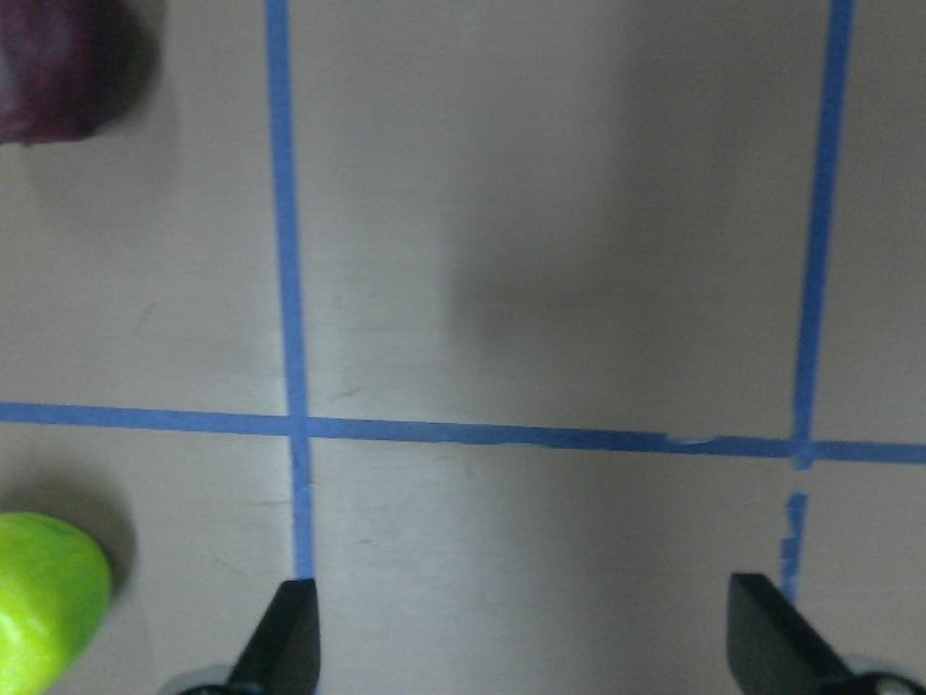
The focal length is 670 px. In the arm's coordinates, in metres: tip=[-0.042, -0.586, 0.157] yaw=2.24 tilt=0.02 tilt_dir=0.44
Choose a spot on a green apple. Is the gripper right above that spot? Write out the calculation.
Green apple: pixel (55, 579)
Going straight down, the gripper lands at: (496, 425)
Error right in the image: about -0.199 m
Error up in the image: about -0.058 m
Image right, in the arm's axes = (cos(yaw), sin(yaw)) = (cos(2.24), sin(2.24)) = (-0.620, 0.784)
Image up, in the arm's axes = (-sin(yaw), cos(yaw)) = (-0.784, -0.620)
Move = error right * image right + error up * image up = -0.199 * (-0.620, 0.784) + (-0.058) * (-0.784, -0.620) = (0.169, -0.120) m
Target = tip + move = (-0.042, -0.586) + (0.169, -0.120) = (0.127, -0.706) m
Distance to move = sqrt(0.169^2 + (-0.120)^2) = 0.207 m
Lined up (within 0.02 m)? 0.207 >= 0.02, so no
